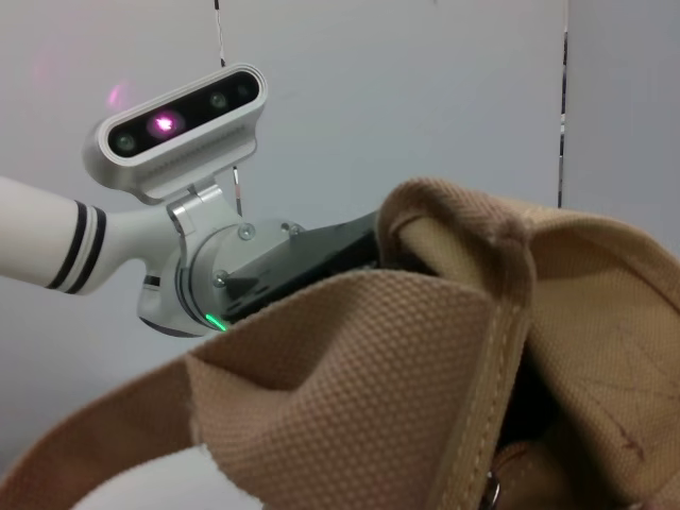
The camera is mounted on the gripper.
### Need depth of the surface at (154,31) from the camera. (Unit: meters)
0.686

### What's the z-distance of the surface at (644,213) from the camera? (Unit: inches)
27.9

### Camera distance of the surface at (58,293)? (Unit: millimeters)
725

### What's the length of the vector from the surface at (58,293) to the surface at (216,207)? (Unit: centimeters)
50.1

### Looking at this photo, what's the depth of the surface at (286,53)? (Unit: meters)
0.719

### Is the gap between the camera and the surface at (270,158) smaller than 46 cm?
No

